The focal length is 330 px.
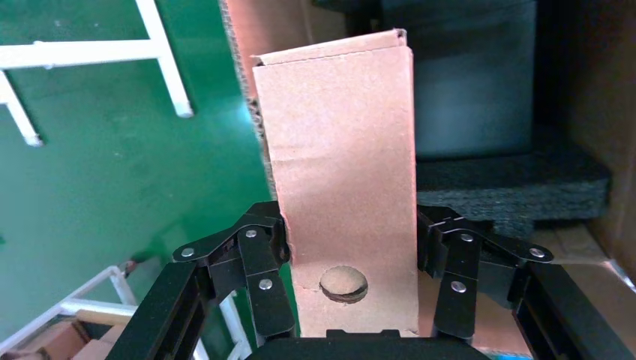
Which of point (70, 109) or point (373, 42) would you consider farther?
point (70, 109)

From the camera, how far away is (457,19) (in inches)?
14.30

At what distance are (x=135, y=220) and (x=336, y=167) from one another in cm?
196.2

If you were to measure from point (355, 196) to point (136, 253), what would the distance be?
7.044 ft

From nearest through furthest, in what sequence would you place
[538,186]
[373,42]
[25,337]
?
1. [373,42]
2. [538,186]
3. [25,337]

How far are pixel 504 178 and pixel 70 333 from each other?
1.726 m

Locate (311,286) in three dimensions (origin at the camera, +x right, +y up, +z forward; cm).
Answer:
(-0.3, -4.5, 14.4)

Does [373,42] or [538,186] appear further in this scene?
[538,186]

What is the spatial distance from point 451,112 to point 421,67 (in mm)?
67

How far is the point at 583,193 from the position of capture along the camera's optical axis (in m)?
0.301

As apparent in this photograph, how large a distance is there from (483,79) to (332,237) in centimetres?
34.4

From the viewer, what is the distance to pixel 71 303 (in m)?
1.466

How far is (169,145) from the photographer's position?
1471 millimetres

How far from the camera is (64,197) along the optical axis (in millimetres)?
1889

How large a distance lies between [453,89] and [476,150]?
84mm

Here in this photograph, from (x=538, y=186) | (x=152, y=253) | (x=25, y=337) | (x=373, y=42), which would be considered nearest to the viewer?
(x=373, y=42)

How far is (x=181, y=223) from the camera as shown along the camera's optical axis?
5.540 feet

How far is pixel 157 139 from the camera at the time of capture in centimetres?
147.8

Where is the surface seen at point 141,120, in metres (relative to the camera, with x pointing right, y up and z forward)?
(-0.798, 0.287, 1.460)

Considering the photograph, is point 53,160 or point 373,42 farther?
point 53,160

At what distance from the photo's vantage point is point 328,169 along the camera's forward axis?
0.410ft

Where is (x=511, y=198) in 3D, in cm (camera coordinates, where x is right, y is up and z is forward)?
(19.3, -1.4, 32.6)

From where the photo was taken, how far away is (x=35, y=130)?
1722mm
